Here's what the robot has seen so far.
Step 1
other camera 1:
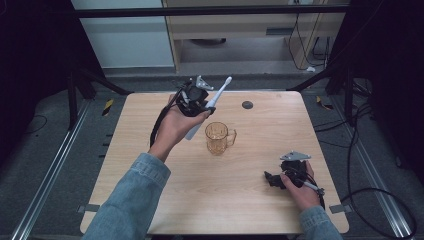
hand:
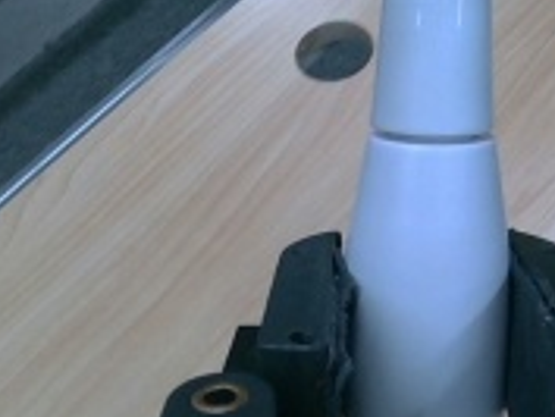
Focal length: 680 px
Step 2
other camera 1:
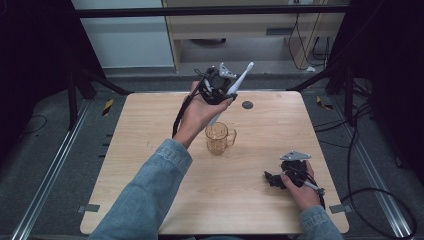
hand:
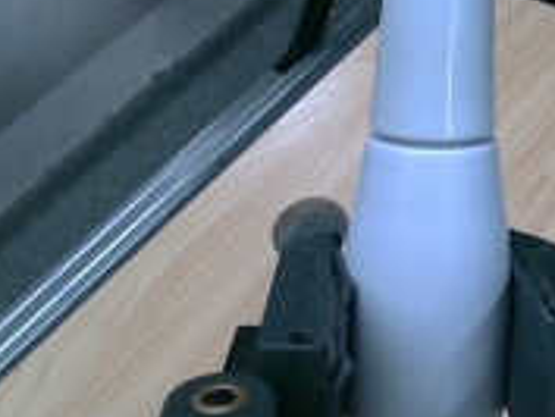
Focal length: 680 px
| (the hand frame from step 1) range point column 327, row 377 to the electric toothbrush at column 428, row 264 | 0.022 meters |
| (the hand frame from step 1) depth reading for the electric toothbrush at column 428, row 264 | 0.087 meters |
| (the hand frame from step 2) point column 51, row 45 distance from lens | 1.595 meters |
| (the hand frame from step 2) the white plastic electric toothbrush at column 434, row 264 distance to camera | 0.086 meters |
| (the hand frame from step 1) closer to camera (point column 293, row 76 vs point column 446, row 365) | point column 446, row 365 |
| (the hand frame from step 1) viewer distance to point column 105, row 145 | 0.432 meters |
